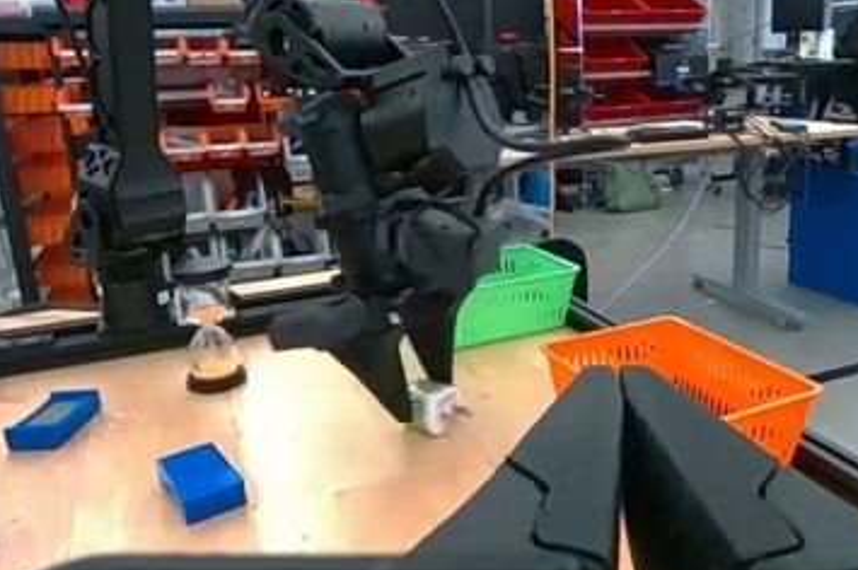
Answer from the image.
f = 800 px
Input: how much left or right till im lined up with the dark blue block at column 199, row 477
[cm] Just the number. Positive means right.
Output: -21.1
Input: Tell me whether the jaws would still fall short of the dark blue block at column 199, row 477 once pushed 14cm along their axis.
Output: Yes.
Input: on the wrist cam picture how far up or down is the dark blue block at column 199, row 477 from where the fingers aim
[cm] Just the number. Positive means up.
Output: -21.7
